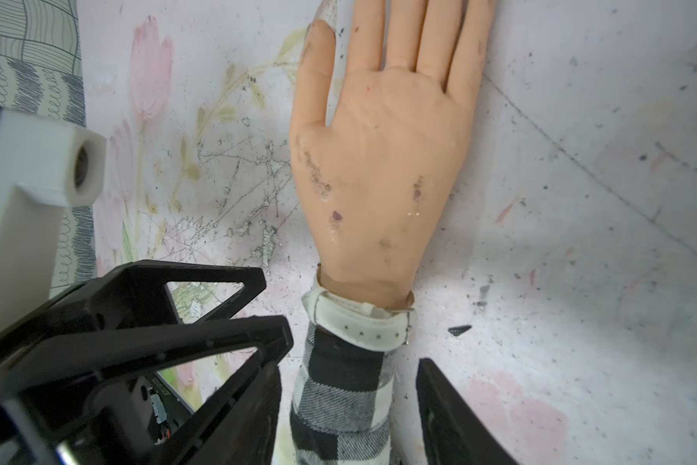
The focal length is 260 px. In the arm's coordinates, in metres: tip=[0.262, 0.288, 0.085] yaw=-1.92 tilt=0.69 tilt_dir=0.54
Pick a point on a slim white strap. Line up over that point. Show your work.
Slim white strap: pixel (373, 328)
Where the gripper would land: (374, 350)
Gap right in the picture ≈ 0.000 m
Gap up in the picture ≈ 0.009 m
Picture right, in the arm's axes = (cos(yaw), sin(yaw)) = (cos(-1.92), sin(-1.92)) = (-0.342, -0.940)
Picture up, in the arm's axes = (-sin(yaw), cos(yaw)) = (0.940, -0.342)
Move = gap right × picture right + gap up × picture up = 0.000 × (-0.342, -0.940) + 0.009 × (0.940, -0.342) = (0.008, -0.003) m
Goal = tip + move = (0.262, 0.288) + (0.008, -0.003) = (0.270, 0.285) m
Distance to move = √(0.008² + (-0.003)²) = 0.009 m
Lined up before moving (within 0.02 m)? 0.009 < 0.02, so yes
